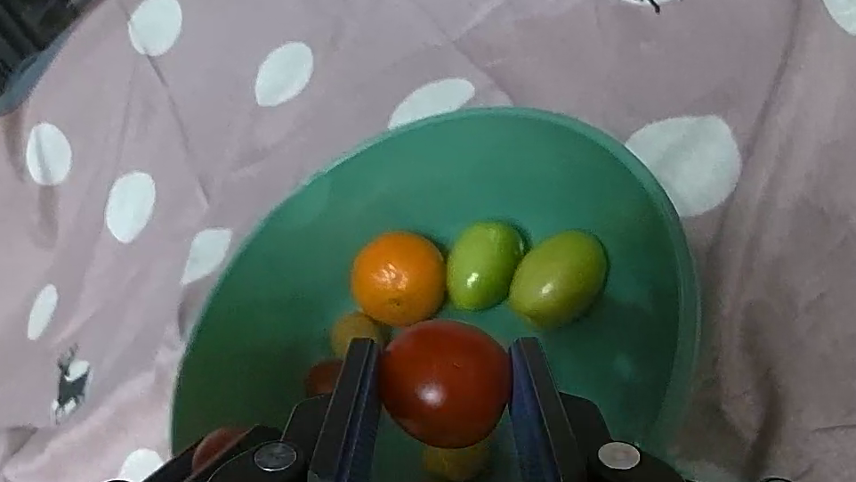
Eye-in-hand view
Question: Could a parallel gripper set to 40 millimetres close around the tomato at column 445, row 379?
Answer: Yes

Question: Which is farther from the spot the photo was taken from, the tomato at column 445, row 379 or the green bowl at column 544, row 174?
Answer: The green bowl

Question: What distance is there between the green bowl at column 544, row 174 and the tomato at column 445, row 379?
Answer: Roughly 13.8 centimetres

